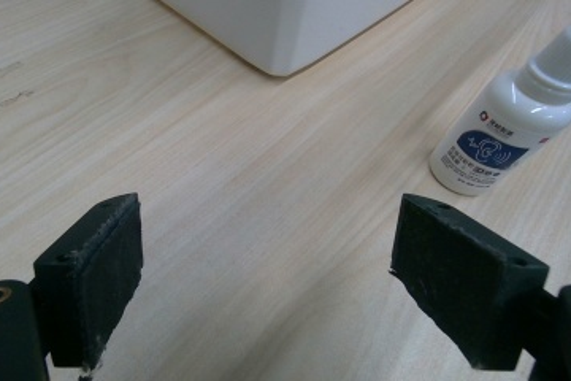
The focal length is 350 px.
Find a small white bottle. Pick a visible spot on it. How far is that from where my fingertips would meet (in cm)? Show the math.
Where the fingertips would meet: pixel (267, 213), depth ~ 11.4 cm
Small white bottle: pixel (519, 113), depth ~ 12.3 cm
Ahead = object depth - fingertip depth = 12.3 - 11.4 = 0.9 cm
Right of the fingertips ~ 9.2 cm
Down from the fingertips ~ -3.5 cm
Distance = sqrt(ahead**2 + right**2 + down**2) = sqrt(0.9**2 + 9.2**2 + (-3.5)**2) = 9.9 cm
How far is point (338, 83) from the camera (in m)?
0.204
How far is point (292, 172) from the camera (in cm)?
17.0
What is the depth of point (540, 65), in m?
0.117
